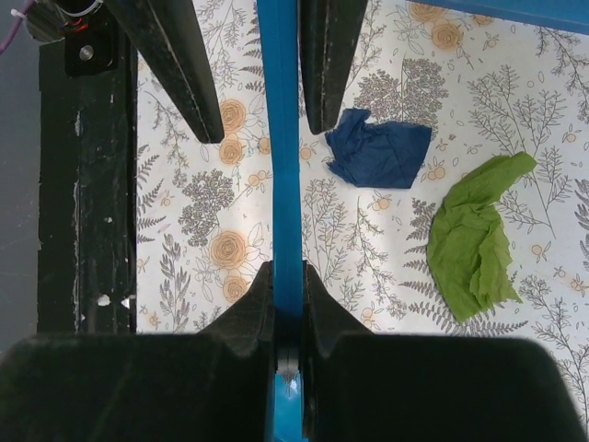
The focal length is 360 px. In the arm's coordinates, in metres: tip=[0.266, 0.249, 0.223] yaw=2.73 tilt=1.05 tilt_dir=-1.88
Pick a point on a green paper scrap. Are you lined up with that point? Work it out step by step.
Green paper scrap: at (469, 258)
Where the gripper would land if it went straight down: (334, 280)
Offset right in the picture ≈ 0.123 m
Offset up in the picture ≈ 0.019 m
Picture right, in the arm's axes = (cos(yaw), sin(yaw)) = (cos(2.73), sin(2.73)) = (-0.916, 0.400)
Picture up, in the arm's axes = (-sin(yaw), cos(yaw)) = (-0.400, -0.916)
Move = offset right × picture right + offset up × picture up = 0.123 × (-0.916, 0.400) + 0.019 × (-0.400, -0.916) = (-0.120, 0.032) m
New position = tip + move = (0.266, 0.249) + (-0.120, 0.032) = (0.146, 0.281) m
Distance to move = √((-0.120)² + 0.032²) = 0.124 m
Lined up (within 0.02 m)? 0.124 ≥ 0.02, so no
